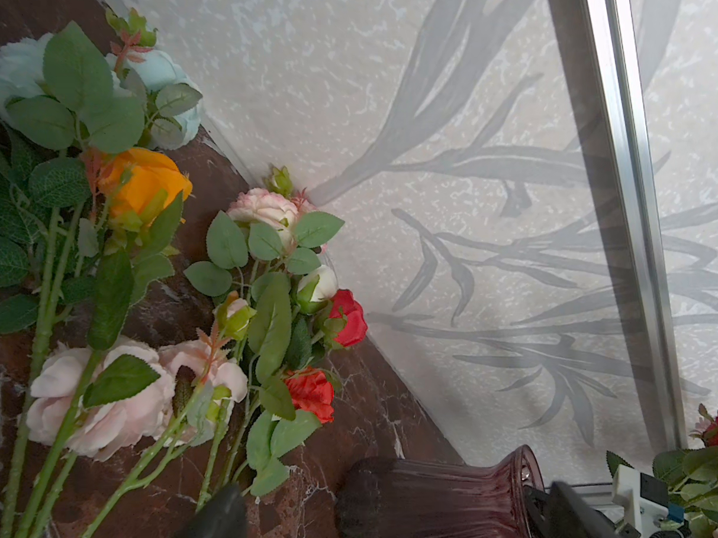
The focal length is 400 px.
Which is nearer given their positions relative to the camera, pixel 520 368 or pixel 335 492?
pixel 335 492

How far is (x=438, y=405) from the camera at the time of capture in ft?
2.38

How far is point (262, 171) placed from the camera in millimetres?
506

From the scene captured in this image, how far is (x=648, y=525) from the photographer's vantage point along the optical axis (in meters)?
0.36

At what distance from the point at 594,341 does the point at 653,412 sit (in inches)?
8.28

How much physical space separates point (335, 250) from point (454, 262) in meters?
0.17

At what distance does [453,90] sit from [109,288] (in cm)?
34.2

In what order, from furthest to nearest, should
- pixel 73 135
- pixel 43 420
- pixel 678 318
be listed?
pixel 678 318 > pixel 73 135 > pixel 43 420

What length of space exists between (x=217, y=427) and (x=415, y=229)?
31.4cm

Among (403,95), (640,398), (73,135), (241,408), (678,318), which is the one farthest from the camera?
(640,398)

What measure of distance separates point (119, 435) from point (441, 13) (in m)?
0.40

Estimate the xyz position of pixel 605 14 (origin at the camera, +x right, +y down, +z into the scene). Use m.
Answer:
(0.201, -0.193, 0.309)

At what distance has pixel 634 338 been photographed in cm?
55.1

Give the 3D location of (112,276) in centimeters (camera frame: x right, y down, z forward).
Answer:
(-15.5, 0.5, 26.9)

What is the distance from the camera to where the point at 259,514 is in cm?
36.8

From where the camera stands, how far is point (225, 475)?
327 mm

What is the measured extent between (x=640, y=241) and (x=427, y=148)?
0.26 metres

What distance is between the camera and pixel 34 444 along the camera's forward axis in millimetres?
256

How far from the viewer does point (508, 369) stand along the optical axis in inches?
25.58

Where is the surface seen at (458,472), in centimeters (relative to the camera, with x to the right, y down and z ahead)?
(10.7, 20.2, 40.9)

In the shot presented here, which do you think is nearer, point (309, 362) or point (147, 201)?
point (147, 201)

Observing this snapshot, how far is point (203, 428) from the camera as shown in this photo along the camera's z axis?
0.31 metres

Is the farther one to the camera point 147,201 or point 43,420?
point 147,201
